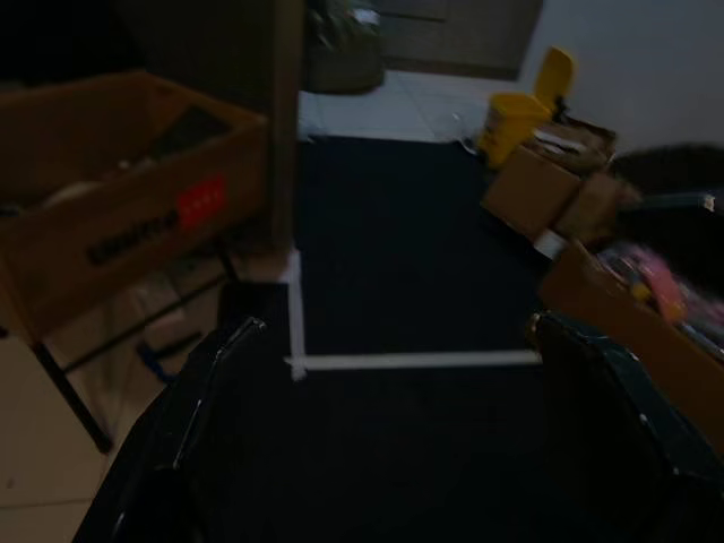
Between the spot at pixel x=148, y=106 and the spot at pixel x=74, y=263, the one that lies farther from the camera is the spot at pixel x=148, y=106.
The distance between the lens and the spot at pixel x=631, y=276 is 89.7 centimetres.
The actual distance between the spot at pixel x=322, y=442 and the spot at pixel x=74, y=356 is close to 55.1 centimetres.
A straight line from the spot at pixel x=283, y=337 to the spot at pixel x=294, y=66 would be 58.9 centimetres long.
